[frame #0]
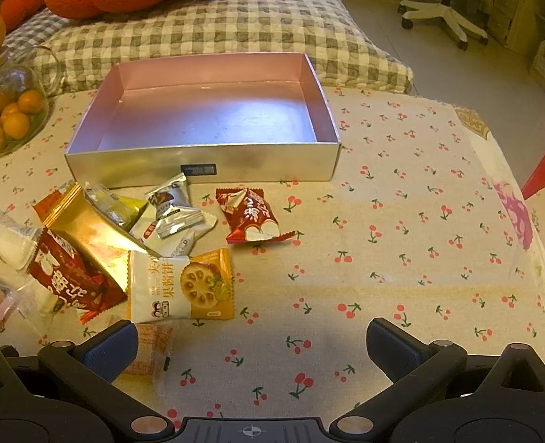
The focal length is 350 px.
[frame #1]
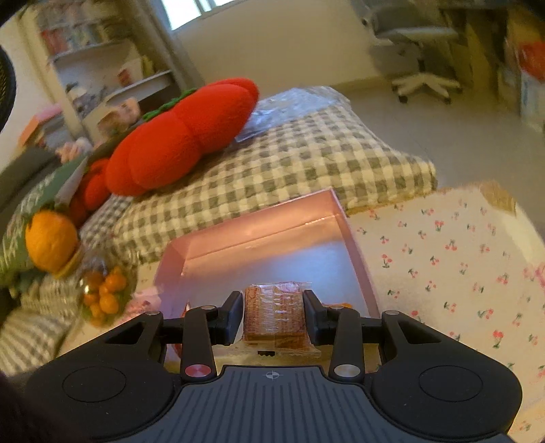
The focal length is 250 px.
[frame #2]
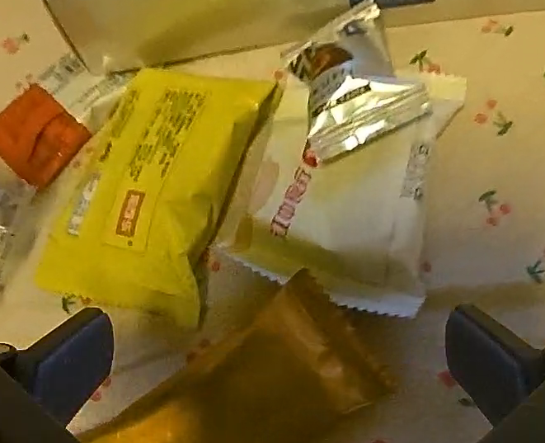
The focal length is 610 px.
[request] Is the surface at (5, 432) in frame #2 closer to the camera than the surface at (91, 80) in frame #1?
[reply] yes
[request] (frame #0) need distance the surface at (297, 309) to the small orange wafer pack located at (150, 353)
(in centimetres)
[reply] 10.8cm
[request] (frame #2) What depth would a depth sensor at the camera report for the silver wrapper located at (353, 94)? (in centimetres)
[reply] 17.9cm
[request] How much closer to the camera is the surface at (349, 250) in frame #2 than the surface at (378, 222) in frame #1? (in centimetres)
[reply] 14.4cm
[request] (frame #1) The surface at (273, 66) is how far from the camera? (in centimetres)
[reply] 176.7cm
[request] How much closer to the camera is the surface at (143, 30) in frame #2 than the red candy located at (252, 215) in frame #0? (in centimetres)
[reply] 4.3cm
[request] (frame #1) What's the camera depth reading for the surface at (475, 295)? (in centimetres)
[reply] 19.0cm
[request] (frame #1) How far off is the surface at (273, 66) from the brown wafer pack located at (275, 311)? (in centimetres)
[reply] 217.7cm
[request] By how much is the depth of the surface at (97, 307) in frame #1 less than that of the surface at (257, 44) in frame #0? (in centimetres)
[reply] 8.9cm
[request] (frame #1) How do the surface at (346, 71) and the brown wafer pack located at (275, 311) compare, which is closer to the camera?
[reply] the brown wafer pack located at (275, 311)
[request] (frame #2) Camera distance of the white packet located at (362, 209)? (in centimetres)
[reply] 17.2cm
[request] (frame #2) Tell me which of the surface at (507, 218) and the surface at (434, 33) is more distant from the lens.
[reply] the surface at (434, 33)
